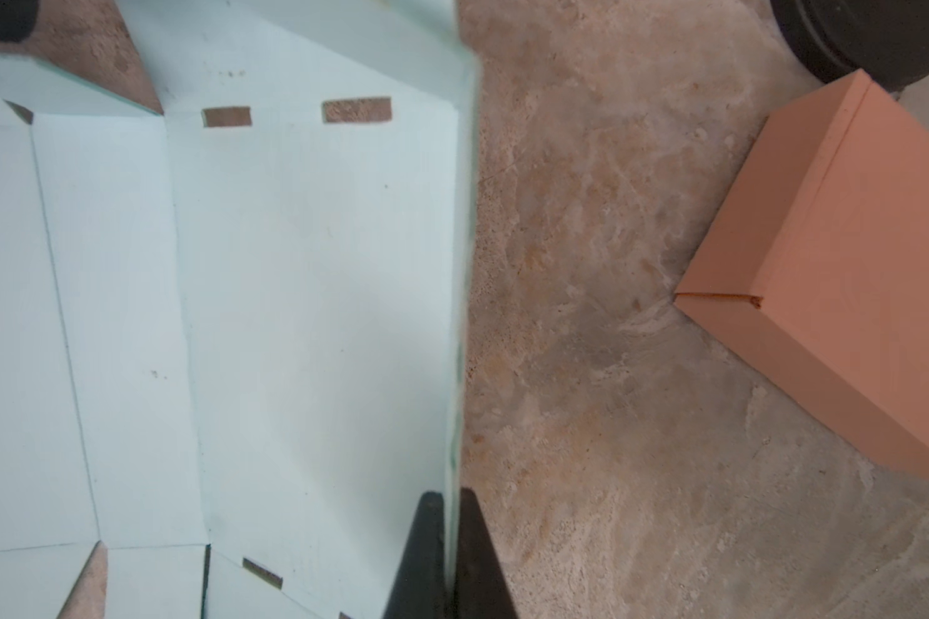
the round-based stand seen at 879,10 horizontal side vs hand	Right.
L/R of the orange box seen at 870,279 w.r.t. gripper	Right.
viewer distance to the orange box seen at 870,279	0.169 meters.
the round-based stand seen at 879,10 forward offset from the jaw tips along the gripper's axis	0.169 meters.
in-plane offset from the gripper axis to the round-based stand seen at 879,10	Right 0.213 meters, then up 0.103 meters.
